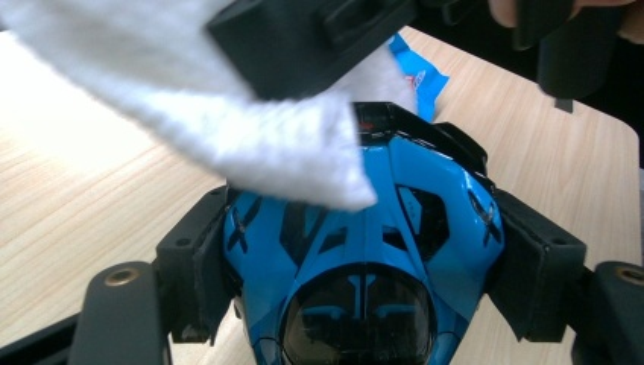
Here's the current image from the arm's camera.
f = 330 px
> The spot at pixel (567, 84) vs the blue toy car at pixel (365, 251): is the first one farther from the camera? Return a boolean.
True
> the spot at pixel (193, 171) further from lens than the spot at pixel (199, 304)
Return a boolean.
True
> How far back from the lens is the spot at pixel (292, 87)? [inches] Digits only.
2.7
> camera to the spot at pixel (587, 108) distance pls
[inches] Digits only.
16.1
> From the camera, how far is the spot at pixel (442, 248)? [inches] Digits only.
2.8
